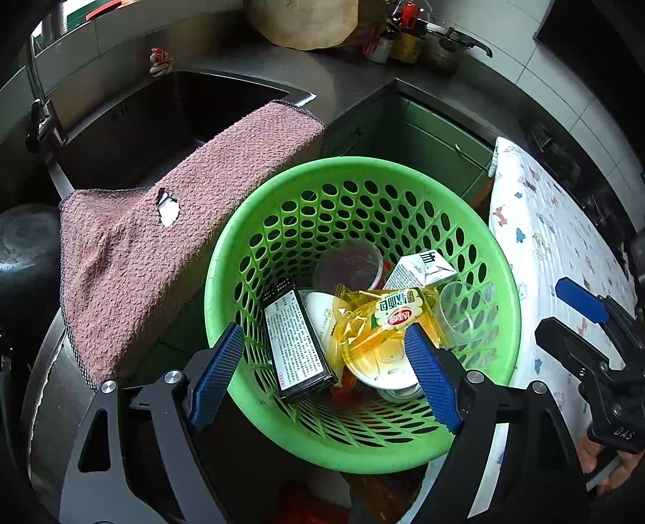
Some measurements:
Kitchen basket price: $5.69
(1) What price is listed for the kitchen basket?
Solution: The listed price for the kitchen basket is $5.69.
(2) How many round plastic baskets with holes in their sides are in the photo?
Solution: There is one round plastic basket with holes in its sides.
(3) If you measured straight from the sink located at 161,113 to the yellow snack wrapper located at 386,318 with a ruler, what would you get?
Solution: ~60.4 cm.
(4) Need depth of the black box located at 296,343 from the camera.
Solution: ~19.3 cm.
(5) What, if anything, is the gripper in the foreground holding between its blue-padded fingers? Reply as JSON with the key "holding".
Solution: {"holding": null}
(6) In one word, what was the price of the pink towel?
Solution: Unknown
